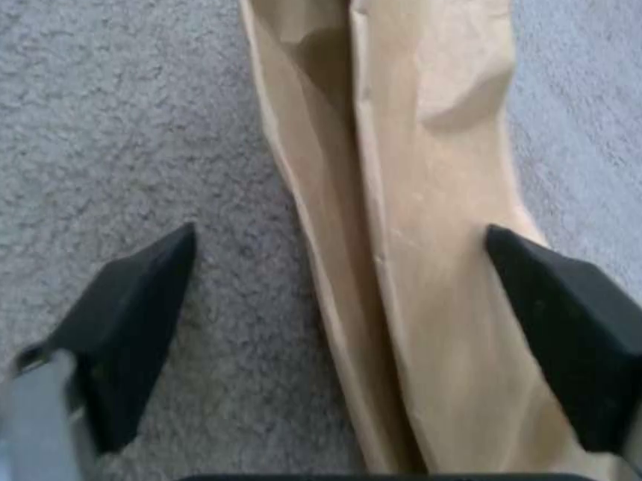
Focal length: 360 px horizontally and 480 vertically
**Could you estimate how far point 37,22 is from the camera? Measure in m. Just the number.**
0.115

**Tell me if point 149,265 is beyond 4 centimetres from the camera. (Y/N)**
Y.

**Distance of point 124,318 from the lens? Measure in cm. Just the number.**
7.7

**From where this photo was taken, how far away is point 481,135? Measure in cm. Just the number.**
15.7

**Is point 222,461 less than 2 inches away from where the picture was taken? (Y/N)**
N.

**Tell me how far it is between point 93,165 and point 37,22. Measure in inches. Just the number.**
1.7

